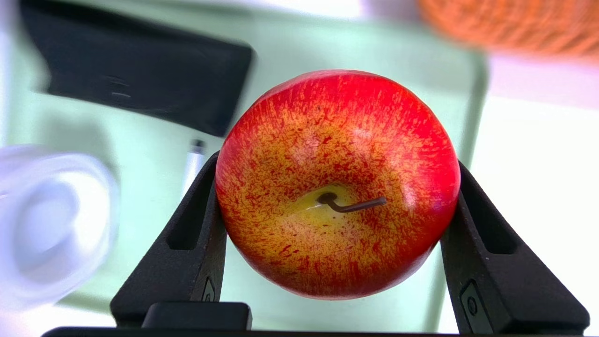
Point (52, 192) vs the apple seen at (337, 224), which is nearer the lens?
The apple seen at (337, 224).
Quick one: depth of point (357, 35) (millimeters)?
Approximately 241 mm.
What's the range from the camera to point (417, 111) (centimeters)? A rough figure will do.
Approximately 8 cm.
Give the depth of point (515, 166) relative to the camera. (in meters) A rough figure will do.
Approximately 0.24 m.
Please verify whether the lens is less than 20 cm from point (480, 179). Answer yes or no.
No.
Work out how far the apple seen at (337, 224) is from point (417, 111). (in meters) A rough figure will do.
Approximately 0.04 m.
